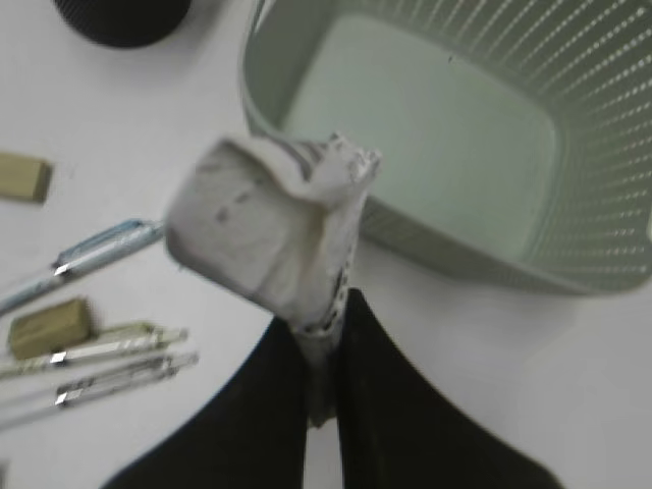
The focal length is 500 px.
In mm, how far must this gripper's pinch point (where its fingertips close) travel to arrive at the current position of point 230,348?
161

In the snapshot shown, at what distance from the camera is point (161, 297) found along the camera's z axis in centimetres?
26.7

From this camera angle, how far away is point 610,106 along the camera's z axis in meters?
0.276

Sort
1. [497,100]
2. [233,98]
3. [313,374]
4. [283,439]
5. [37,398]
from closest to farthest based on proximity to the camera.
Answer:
[283,439] → [313,374] → [37,398] → [233,98] → [497,100]

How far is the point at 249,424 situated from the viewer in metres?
0.068

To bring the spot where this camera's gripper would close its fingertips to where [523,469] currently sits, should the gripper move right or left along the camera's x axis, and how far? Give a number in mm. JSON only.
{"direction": "right", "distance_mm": 23}

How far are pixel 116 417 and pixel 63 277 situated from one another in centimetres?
7.5

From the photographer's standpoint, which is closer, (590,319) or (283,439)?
(283,439)

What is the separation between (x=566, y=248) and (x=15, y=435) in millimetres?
296

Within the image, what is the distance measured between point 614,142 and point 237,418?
0.887 feet

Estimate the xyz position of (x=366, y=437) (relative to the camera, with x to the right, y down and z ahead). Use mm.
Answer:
(5, 28, 66)

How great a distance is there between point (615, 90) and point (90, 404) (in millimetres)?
319

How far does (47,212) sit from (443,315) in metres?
0.224

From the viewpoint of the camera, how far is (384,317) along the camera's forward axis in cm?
28.6

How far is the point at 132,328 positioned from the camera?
0.261 metres

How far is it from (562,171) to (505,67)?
0.072m

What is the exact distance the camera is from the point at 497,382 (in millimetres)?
290

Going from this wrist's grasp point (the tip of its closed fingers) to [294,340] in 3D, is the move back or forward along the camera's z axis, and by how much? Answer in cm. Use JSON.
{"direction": "back", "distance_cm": 2.8}

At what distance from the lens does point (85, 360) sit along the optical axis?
0.838 ft

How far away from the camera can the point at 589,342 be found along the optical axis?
30.4 centimetres

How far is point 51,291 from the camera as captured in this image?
0.846 feet

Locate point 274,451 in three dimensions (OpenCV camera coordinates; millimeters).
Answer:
(-7, 28, 62)

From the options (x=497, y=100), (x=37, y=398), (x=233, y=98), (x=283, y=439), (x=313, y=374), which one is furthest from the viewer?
(x=497, y=100)

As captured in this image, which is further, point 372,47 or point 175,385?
point 372,47

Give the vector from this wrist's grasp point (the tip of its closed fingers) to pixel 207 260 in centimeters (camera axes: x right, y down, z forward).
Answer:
(-1.8, -2.0, -4.0)

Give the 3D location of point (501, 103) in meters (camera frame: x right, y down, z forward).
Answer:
(0.110, -0.077, 0.318)

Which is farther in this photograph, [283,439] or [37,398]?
[37,398]
